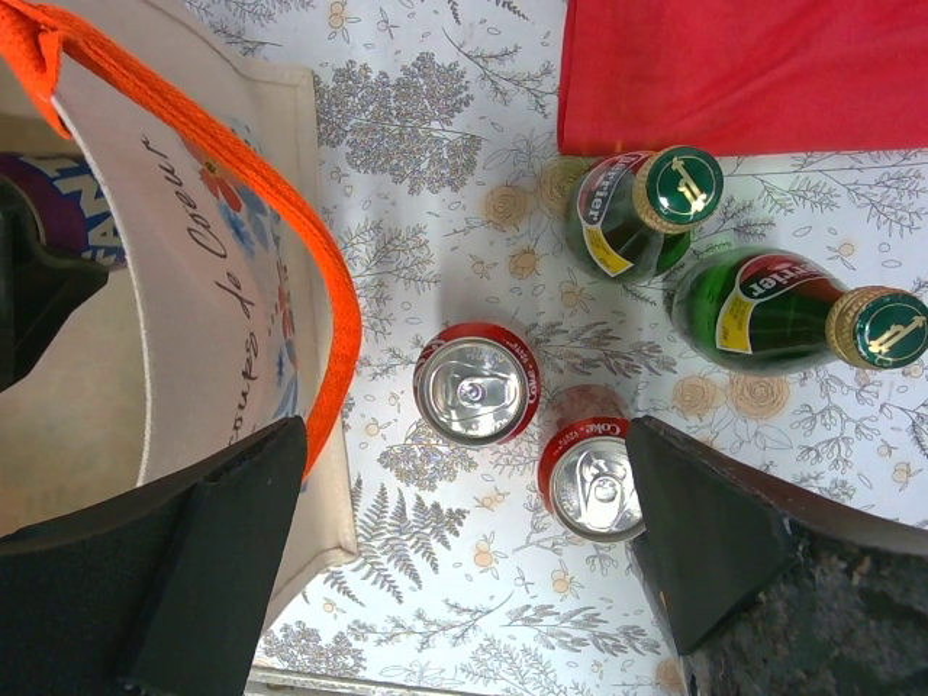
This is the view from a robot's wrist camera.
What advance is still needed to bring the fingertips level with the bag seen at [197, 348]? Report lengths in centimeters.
~3.8 centimeters

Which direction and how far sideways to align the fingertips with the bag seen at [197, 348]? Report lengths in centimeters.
left: 8.8 centimeters

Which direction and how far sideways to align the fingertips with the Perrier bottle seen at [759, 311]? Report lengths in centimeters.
right: 12.5 centimeters

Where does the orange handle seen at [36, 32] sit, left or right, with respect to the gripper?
left

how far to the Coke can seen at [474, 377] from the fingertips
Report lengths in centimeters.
~12.4 centimeters

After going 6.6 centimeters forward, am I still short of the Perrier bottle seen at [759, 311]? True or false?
true

